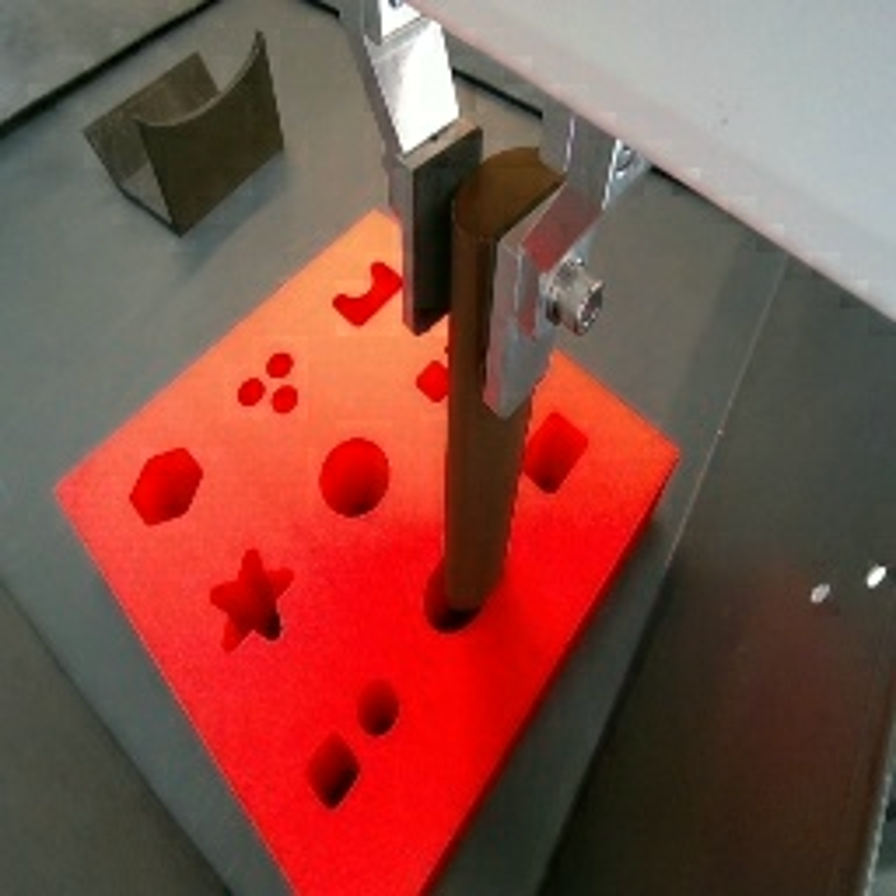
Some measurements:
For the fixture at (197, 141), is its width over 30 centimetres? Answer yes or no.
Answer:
No.
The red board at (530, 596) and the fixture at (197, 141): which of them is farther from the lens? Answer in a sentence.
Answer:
Looking at the red board at (530, 596) and the fixture at (197, 141), the one further back is the fixture.
